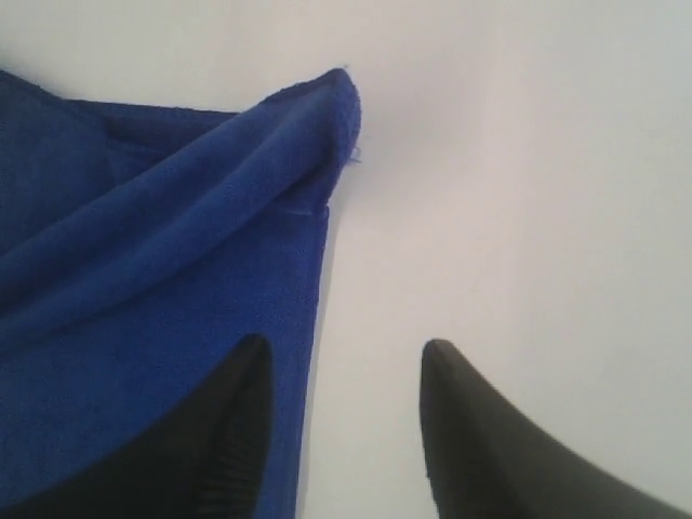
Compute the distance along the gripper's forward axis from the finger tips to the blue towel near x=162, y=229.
I'd say 11.5 cm.
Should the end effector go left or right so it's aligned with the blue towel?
It's left for the blue towel.
